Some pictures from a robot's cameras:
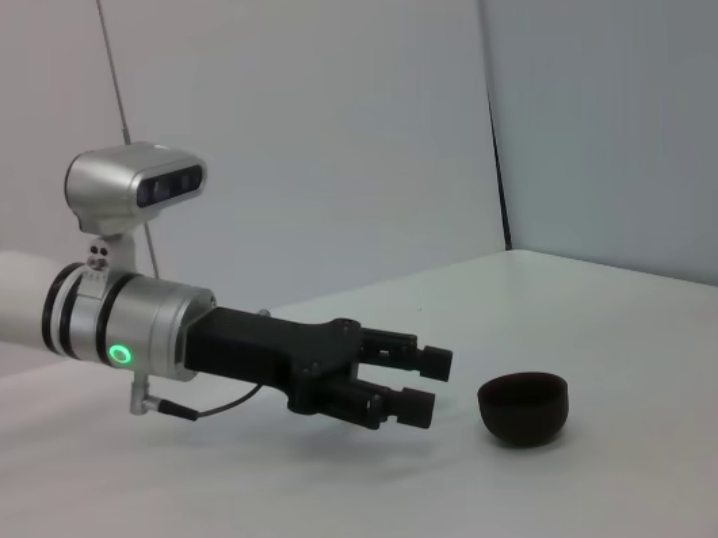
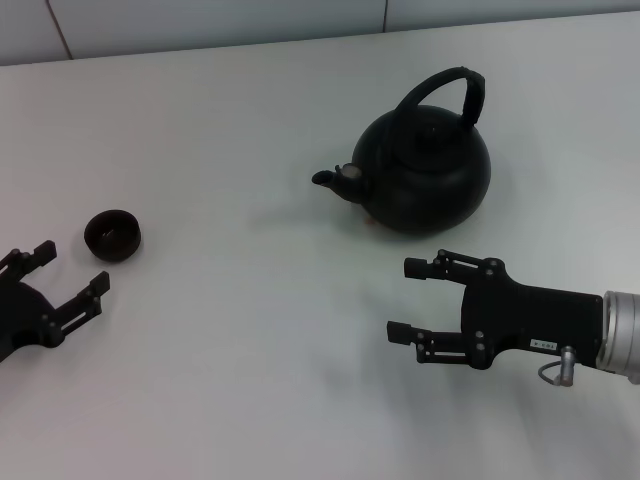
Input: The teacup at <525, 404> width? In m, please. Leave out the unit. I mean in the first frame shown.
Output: 0.05
